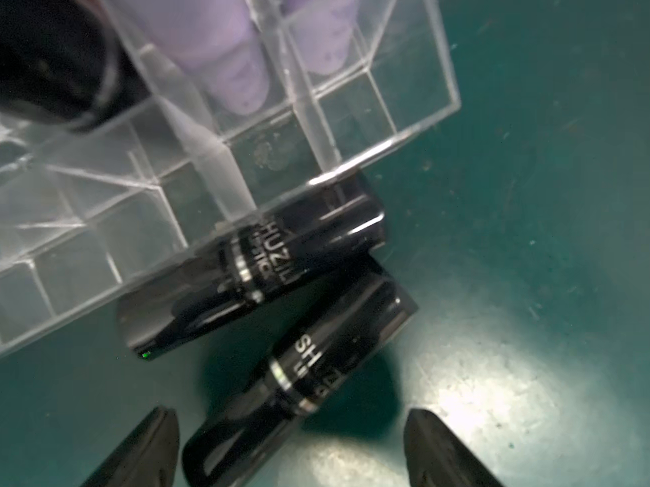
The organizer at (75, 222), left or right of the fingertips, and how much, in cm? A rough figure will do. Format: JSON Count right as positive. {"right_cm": -7}
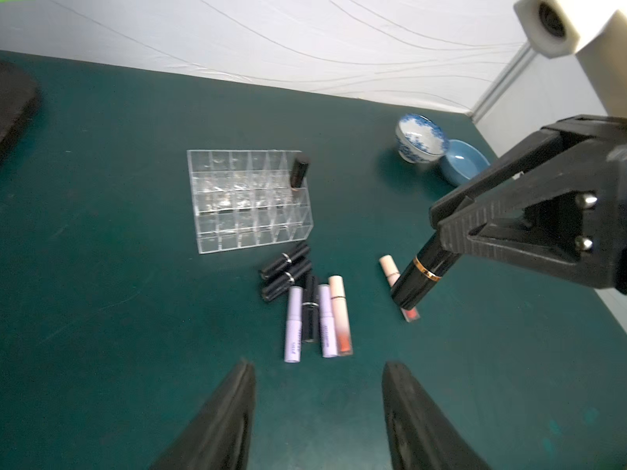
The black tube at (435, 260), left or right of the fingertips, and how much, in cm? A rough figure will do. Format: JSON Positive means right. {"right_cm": 7}
